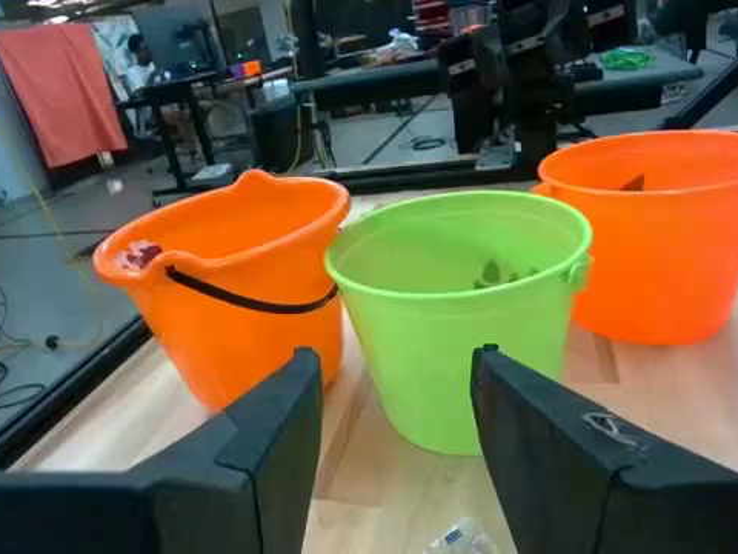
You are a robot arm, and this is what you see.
How far forward, along the gripper's axis, is the green bucket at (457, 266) from the tips of the jaws? No need to be exact. Reply in plain English.
Answer:
25 cm along the approach axis.
The green bucket — left of the gripper or not?
Answer:
no
